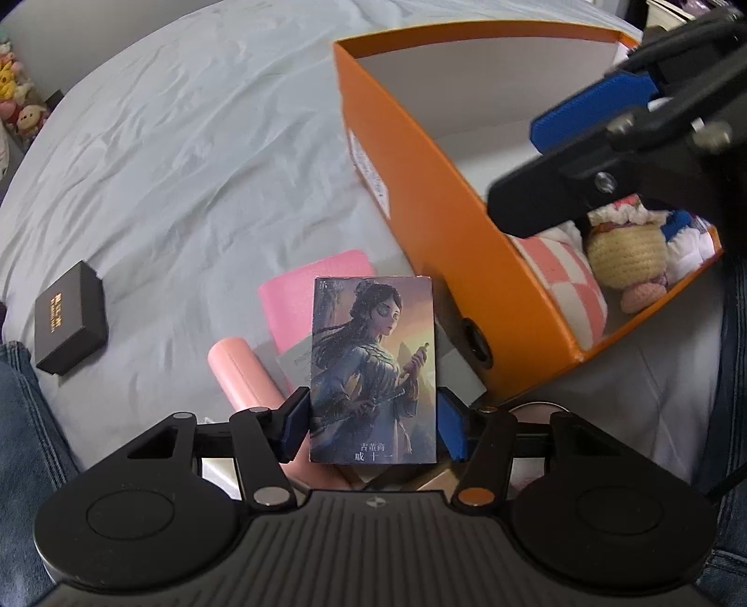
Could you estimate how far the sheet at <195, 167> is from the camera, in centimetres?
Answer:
Approximately 30.7 centimetres
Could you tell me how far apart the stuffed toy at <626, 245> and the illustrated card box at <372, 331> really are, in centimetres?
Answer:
Approximately 15.2 centimetres
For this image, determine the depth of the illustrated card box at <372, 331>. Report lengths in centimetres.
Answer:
Approximately 14.3 centimetres
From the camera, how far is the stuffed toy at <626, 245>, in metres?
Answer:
Approximately 0.160 metres
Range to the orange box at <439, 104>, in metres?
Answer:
Approximately 0.250 metres
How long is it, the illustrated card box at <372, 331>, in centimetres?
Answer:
Approximately 7.7 centimetres
